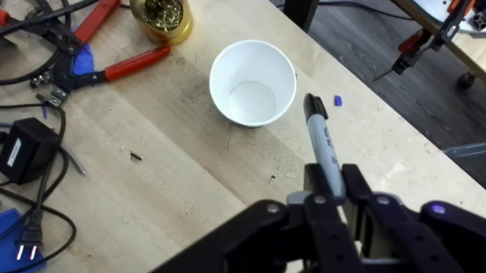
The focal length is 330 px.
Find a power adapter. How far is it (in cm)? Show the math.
Pixel: (25, 149)
Edges: (13, 182), (42, 122)
Size in the image = √((42 − 13)² + (182 − 122)²) = 67 px
True size ≈ 7.6 cm
Depth = focal length × true size ÷ size in the image = 330 × 7.6 ÷ 67 = 37.4 cm
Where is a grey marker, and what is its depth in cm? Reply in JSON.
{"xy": [323, 141], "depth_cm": 17.7}
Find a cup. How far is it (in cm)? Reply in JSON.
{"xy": [252, 91], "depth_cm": 44.5}
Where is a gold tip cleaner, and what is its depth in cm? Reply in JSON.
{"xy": [163, 16], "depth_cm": 39.5}
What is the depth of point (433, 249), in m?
0.093
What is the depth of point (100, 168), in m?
0.424
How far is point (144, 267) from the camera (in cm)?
41.8
